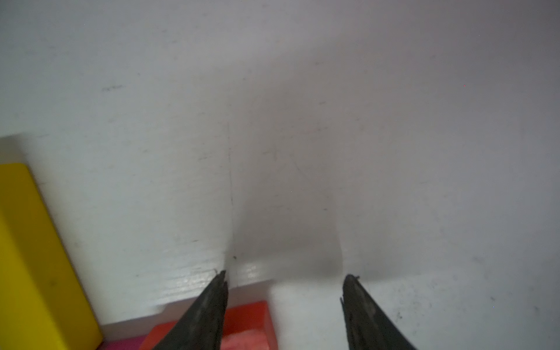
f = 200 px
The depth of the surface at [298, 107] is 9 cm.
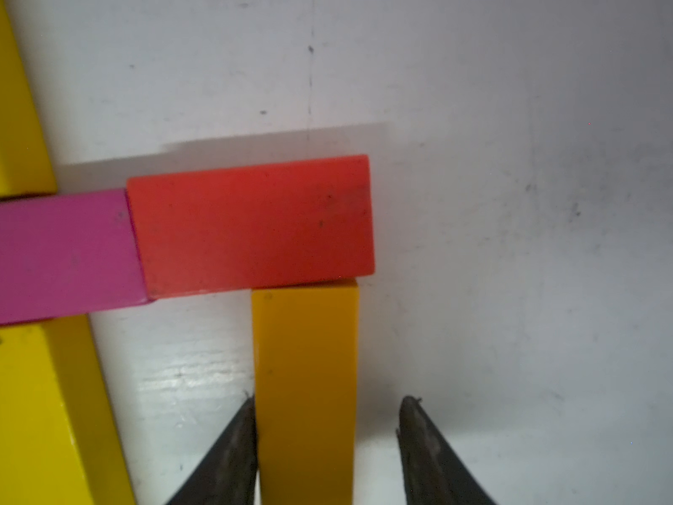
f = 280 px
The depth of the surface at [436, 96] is 8 cm.
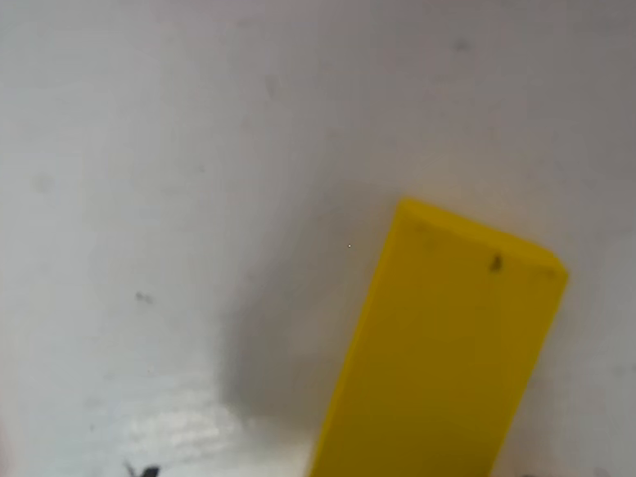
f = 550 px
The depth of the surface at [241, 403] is 12 cm.
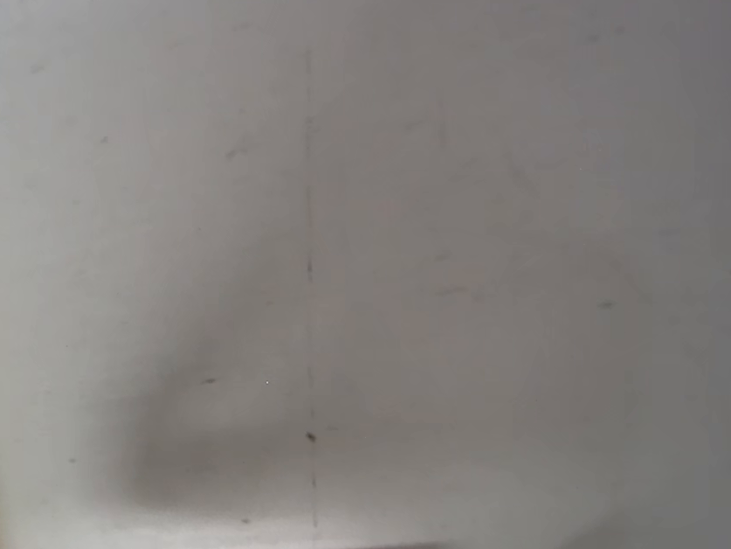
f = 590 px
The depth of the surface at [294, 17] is 10 cm.
